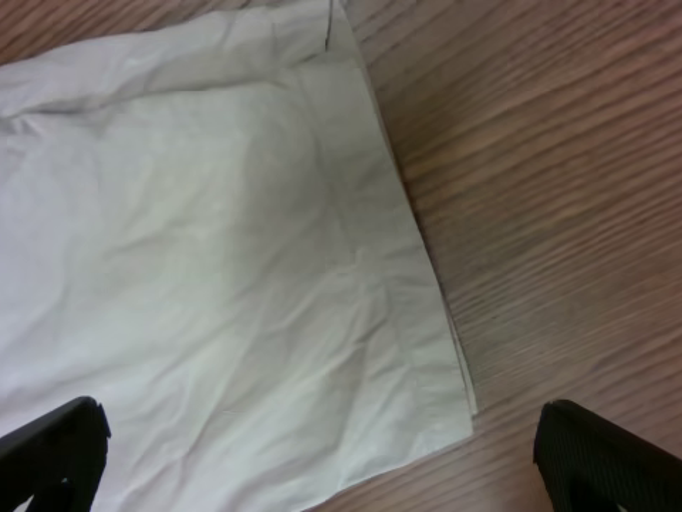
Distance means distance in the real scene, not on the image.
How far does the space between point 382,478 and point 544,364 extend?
133mm

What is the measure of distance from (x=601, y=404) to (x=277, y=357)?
20.5 cm

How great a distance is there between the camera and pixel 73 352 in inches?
10.85

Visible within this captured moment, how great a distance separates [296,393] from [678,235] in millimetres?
234

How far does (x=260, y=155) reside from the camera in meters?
0.239

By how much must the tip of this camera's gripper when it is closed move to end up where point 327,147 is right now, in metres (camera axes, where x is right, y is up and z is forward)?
(-0.003, 0.091, 0.146)

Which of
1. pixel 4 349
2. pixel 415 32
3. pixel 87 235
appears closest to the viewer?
pixel 415 32

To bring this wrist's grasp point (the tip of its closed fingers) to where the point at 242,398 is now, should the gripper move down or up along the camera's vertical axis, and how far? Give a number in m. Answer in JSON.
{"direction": "down", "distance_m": 0.055}

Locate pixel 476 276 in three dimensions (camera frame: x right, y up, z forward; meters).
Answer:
(0.077, -0.012, 0.266)

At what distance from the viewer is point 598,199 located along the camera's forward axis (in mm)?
249

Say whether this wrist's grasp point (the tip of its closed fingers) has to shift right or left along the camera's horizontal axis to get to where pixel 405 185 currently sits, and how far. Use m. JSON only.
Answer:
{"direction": "right", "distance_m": 0.039}

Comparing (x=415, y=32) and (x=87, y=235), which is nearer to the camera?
(x=415, y=32)

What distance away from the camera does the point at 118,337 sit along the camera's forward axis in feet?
0.898

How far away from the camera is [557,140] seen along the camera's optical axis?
9.41 inches

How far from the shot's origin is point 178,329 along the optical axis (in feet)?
0.895

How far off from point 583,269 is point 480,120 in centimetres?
10.4

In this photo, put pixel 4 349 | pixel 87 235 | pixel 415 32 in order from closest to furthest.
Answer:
pixel 415 32
pixel 87 235
pixel 4 349

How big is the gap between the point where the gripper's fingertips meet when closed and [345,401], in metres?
0.203

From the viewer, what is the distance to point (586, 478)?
0.081 metres

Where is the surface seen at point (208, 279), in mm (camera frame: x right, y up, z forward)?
(-77, -14, 264)

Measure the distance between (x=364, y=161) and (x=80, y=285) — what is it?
0.179 m

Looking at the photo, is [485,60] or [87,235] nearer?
[485,60]

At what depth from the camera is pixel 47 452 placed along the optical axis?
0.073 meters

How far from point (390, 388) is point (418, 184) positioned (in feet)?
0.421

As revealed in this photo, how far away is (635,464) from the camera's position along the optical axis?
6.9cm

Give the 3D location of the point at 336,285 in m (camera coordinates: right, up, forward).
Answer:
(-0.003, -0.017, 0.267)
